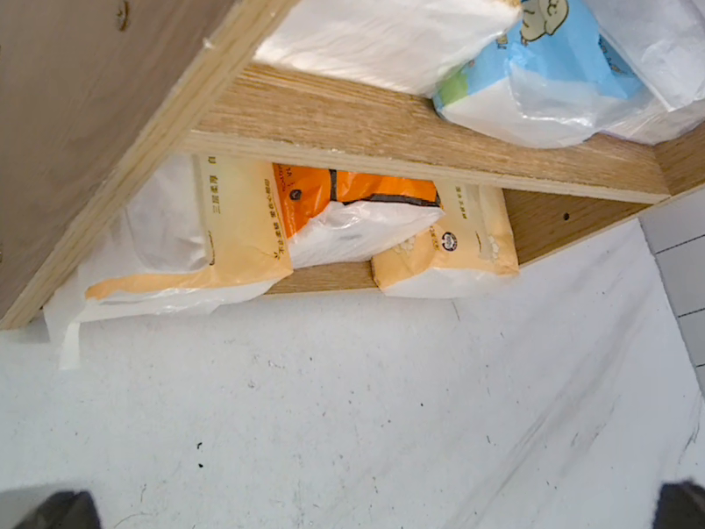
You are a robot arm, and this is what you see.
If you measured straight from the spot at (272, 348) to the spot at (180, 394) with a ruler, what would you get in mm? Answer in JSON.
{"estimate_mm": 59}
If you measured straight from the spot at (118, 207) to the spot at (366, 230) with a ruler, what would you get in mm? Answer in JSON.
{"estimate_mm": 159}
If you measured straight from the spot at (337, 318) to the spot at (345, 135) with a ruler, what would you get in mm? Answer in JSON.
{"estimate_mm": 207}
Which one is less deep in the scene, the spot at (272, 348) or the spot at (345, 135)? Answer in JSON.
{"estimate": "spot at (345, 135)"}
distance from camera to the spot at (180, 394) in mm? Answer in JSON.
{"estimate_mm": 302}
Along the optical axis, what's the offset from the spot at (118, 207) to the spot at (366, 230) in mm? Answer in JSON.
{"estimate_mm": 138}
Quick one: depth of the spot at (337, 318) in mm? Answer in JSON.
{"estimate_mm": 380}
